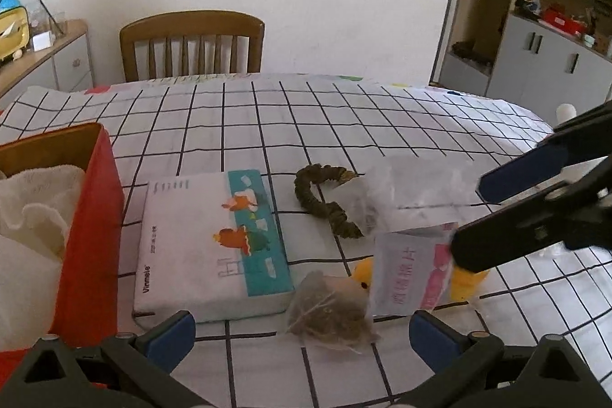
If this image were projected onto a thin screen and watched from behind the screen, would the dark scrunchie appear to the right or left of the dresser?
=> left
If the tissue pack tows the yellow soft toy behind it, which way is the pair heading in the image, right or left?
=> left
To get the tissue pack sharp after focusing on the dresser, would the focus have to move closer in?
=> yes
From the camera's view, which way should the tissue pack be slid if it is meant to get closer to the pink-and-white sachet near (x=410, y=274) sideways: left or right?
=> right
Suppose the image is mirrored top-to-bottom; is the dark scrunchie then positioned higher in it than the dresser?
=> yes
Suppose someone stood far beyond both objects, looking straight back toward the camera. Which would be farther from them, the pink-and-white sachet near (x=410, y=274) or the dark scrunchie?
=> the pink-and-white sachet
